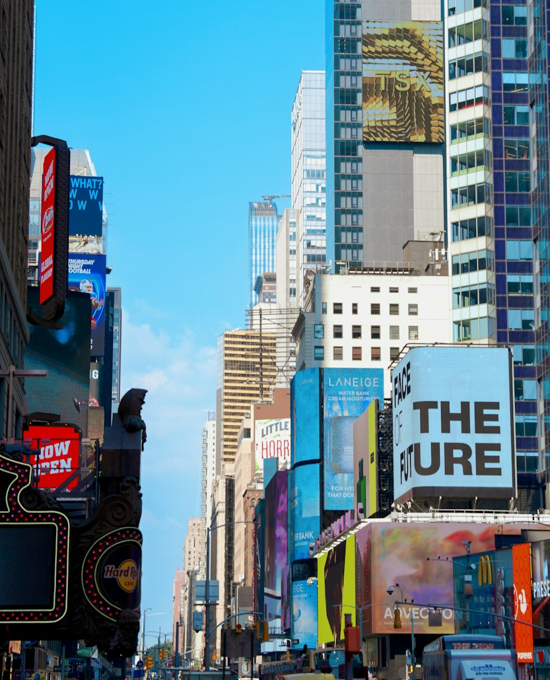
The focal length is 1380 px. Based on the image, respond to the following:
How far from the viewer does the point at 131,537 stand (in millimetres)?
21904

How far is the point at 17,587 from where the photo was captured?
20.5 m

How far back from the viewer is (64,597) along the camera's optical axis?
68.0ft

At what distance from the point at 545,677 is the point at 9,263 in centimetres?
4247

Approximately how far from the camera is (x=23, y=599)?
67.0 ft

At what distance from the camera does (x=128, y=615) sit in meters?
21.2

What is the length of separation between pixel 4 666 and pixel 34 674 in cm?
516

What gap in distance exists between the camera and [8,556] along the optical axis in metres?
20.7

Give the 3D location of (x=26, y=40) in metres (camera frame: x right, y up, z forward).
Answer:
(-11.54, 13.88, 63.86)

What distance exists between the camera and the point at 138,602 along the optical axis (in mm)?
21352

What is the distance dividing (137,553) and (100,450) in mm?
13876

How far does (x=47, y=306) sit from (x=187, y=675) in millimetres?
22500

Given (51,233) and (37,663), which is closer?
(51,233)

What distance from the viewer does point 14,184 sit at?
5763cm

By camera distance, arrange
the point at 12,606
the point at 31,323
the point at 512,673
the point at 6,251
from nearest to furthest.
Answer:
the point at 12,606
the point at 512,673
the point at 6,251
the point at 31,323

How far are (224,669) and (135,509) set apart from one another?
125 feet

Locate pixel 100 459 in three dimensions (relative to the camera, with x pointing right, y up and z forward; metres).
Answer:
(-4.52, -3.08, 35.70)

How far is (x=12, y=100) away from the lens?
55.8 meters

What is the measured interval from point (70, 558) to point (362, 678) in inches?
2157

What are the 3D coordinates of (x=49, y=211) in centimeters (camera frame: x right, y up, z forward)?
(-932, 530, 5695)

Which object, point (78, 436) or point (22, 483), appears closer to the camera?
point (22, 483)

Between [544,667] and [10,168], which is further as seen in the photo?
[544,667]

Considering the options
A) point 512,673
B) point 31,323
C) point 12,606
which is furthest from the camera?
point 31,323
